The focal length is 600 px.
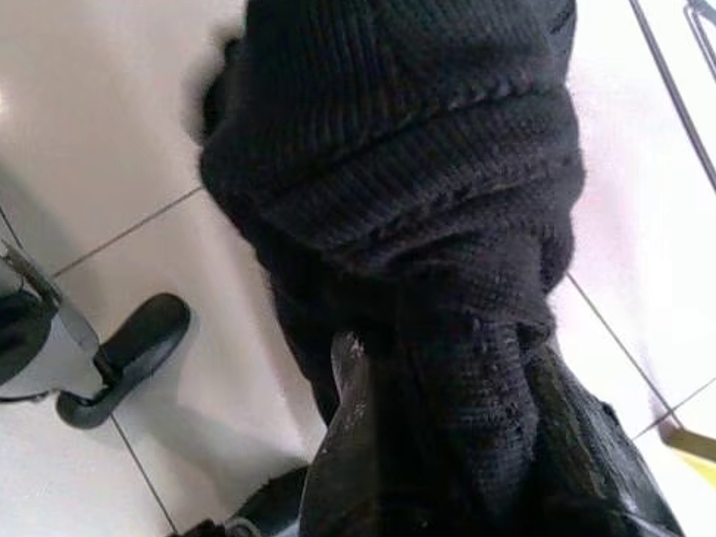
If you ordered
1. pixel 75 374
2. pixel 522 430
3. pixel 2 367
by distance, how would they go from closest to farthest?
pixel 522 430
pixel 2 367
pixel 75 374

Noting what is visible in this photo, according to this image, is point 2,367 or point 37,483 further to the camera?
point 37,483

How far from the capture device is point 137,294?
745 mm

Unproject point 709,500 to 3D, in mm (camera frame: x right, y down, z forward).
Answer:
(419, 277, 671)

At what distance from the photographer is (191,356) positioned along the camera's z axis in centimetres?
72.5

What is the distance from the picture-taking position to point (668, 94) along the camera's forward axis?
777mm

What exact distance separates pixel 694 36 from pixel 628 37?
92 millimetres

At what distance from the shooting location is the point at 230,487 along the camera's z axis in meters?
0.69

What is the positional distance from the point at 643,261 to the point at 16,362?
68.5 centimetres

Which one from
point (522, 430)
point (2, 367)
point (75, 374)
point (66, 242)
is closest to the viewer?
point (522, 430)

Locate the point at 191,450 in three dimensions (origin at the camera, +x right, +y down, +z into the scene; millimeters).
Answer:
(-195, 215, 701)

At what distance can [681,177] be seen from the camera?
0.75 m

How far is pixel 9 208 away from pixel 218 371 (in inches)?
13.75

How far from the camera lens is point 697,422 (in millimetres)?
694

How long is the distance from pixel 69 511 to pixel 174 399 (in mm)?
169

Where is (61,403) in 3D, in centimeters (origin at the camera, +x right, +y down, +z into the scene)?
(-33.4, 15.3, 67.7)

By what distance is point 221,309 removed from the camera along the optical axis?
2.418 ft

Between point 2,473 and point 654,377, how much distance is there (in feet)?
2.59

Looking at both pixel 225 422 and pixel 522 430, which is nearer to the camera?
pixel 522 430

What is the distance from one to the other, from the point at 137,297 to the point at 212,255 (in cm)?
10.5

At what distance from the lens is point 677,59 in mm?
786

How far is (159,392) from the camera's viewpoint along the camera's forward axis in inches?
28.26
